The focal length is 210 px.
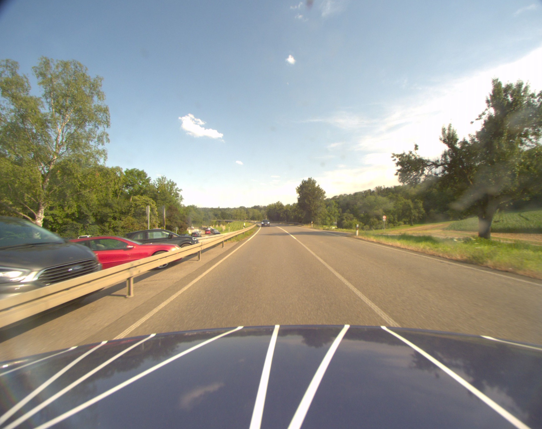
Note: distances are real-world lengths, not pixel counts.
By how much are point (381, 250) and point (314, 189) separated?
34.7 metres

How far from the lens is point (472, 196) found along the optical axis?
1616cm

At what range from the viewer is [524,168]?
13.3 metres

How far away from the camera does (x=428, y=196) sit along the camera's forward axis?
1742 cm

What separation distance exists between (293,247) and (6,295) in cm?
1002

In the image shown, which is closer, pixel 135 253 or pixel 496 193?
pixel 135 253

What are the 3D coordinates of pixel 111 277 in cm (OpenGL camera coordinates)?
(-292, -116, -385)

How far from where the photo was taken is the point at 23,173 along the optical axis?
42.8 ft

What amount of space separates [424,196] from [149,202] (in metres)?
40.1

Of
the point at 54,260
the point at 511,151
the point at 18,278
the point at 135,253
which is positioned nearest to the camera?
the point at 18,278

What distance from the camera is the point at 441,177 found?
19286 mm

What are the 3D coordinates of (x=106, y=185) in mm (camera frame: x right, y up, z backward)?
(-14437, 2513, -18741)

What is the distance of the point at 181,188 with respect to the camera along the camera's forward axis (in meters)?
81.4

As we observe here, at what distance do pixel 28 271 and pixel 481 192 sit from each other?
23.8m

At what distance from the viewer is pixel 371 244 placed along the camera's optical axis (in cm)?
1207

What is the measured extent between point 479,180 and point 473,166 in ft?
4.06

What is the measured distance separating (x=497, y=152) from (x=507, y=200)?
393 cm

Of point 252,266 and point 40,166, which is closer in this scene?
point 252,266

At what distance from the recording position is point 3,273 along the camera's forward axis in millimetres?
2865

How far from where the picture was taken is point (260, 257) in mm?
9045

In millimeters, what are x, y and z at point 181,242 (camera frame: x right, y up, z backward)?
(-4277, -1376, -10012)

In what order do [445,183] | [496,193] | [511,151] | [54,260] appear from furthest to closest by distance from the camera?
1. [445,183]
2. [496,193]
3. [511,151]
4. [54,260]
